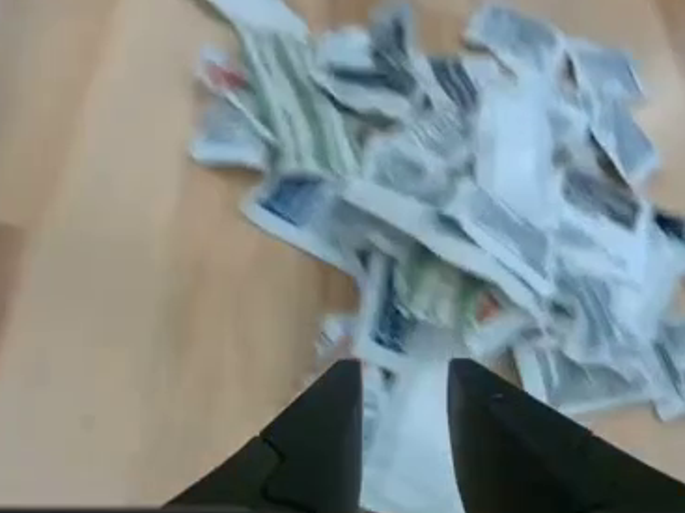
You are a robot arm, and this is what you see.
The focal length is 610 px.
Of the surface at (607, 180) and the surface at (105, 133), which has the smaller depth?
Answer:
The surface at (105, 133)
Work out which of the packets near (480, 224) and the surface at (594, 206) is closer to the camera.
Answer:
The packets near (480, 224)
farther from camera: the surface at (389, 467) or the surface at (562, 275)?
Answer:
The surface at (562, 275)
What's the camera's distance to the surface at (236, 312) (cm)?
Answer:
21.0 cm
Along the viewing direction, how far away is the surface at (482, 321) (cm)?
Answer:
21.3 cm
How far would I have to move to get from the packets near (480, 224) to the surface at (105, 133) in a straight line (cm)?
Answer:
14.8 cm
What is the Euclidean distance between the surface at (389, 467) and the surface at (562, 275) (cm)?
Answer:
10.8 cm
